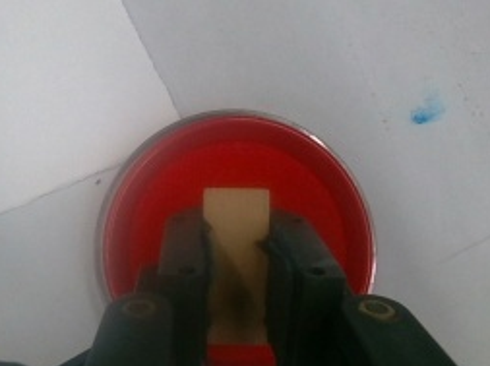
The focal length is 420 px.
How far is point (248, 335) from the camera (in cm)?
10.0
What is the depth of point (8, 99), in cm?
12.6
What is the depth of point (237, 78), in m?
0.133
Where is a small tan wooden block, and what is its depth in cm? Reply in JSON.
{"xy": [235, 208], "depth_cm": 9.6}
